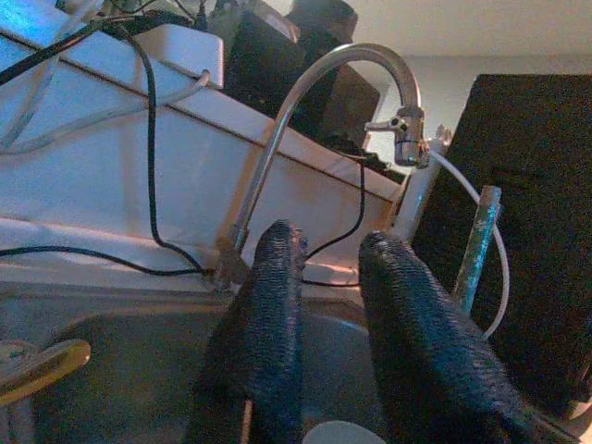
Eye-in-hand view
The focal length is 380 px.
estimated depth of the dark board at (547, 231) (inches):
19
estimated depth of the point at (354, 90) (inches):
26
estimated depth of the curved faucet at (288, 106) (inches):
18
